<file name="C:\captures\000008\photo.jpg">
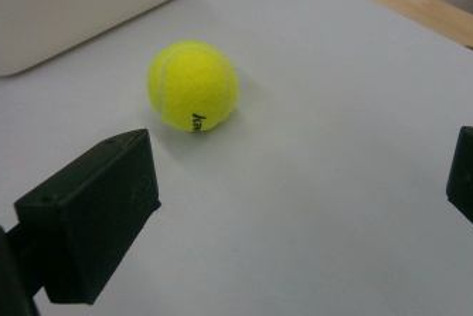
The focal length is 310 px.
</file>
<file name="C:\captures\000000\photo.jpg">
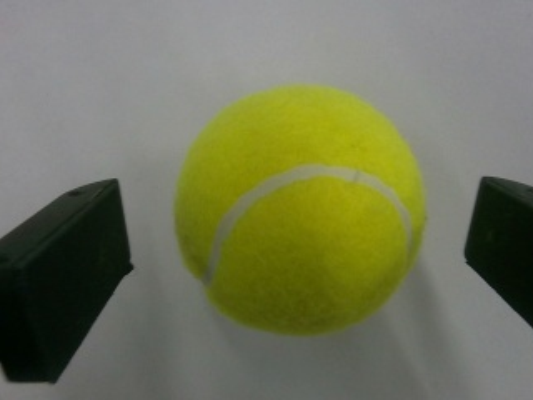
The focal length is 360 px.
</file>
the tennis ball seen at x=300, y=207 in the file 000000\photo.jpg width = 6.0cm
